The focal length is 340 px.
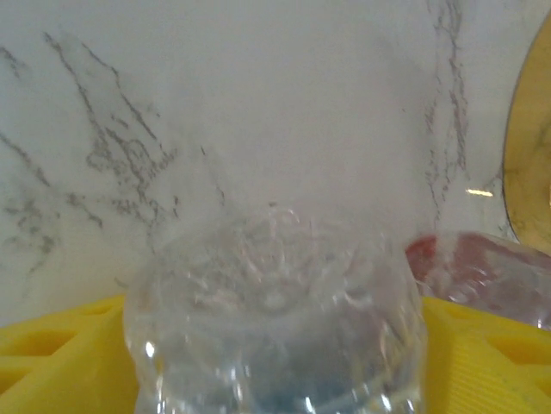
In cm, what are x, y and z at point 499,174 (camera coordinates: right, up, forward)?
(10.6, 1.4, 15.6)

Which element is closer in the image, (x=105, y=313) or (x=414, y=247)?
(x=105, y=313)

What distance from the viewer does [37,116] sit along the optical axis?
75mm

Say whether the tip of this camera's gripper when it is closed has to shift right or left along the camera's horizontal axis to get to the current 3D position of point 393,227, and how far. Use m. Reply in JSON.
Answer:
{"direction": "right", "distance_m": 0.046}

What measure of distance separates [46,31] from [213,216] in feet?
0.19

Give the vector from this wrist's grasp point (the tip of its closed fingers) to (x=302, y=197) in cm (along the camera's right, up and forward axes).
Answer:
(0.8, 3.2, 1.6)

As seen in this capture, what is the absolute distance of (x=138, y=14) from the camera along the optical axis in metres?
0.08

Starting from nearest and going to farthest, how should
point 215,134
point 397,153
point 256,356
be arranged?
point 256,356, point 215,134, point 397,153

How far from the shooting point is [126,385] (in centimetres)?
8.2

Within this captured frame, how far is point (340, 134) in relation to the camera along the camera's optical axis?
0.11 metres

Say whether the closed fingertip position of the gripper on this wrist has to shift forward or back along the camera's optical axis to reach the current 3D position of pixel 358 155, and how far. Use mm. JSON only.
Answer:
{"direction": "forward", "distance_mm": 22}

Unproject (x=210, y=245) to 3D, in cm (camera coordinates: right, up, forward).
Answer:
(-1.8, -1.1, 9.6)

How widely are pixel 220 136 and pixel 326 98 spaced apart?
3.7cm

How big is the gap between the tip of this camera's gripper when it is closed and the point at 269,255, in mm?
16

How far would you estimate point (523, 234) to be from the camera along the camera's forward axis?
0.554ft

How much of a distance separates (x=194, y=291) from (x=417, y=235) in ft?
0.32

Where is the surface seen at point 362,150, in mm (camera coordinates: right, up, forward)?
(31, 19, 118)

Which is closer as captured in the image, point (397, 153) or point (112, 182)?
point (112, 182)

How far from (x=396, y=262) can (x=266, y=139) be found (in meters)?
0.07

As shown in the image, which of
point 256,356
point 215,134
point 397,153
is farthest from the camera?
point 397,153

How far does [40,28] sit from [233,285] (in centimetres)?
7.3

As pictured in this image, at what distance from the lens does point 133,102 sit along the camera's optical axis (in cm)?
8.3

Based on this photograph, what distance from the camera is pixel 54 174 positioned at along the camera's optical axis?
0.261 ft

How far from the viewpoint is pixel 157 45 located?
3.25 inches

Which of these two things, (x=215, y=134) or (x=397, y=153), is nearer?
(x=215, y=134)

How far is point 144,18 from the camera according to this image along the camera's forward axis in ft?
0.26

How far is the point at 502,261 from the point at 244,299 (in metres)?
0.09
